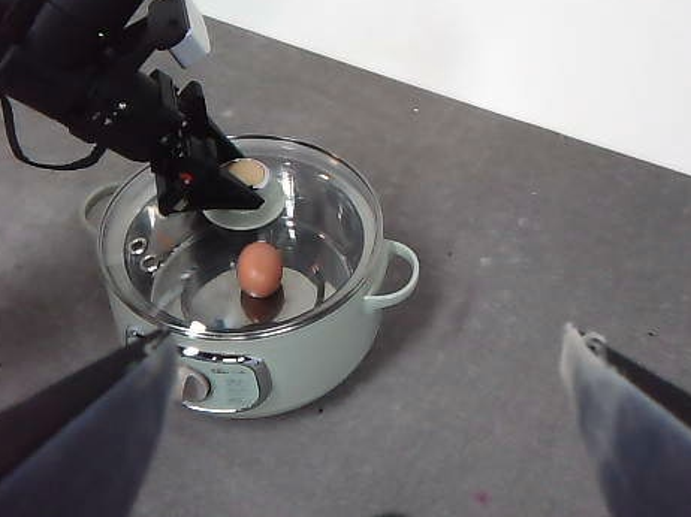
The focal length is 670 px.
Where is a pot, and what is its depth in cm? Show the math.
Position in the image: (258, 356)
Edges: (116, 322), (381, 235)
Apparent size = √((381 - 116)² + (322 - 235)²) = 279 px
Physical size ≈ 22.7 cm
Depth = focal length × physical size / apparent size = 670 × 22.7 / 279 = 54.5 cm
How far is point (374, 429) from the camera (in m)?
0.597
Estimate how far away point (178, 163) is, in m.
0.482
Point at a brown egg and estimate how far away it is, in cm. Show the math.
Position in the image: (260, 262)
Edges: (259, 241), (259, 296)
Apparent size = 296 - 241 = 55 px
Physical size ≈ 5.1 cm
Depth = focal length × physical size / apparent size = 670 × 5.1 / 55 = 62.1 cm
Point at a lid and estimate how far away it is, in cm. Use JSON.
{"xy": [168, 266], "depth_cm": 63.1}
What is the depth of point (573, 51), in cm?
84.7
